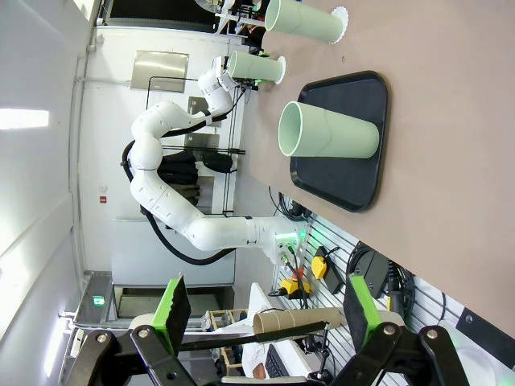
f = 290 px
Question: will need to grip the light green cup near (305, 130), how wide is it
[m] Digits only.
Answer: 0.072

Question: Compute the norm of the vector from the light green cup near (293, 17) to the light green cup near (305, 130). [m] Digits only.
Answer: 0.285

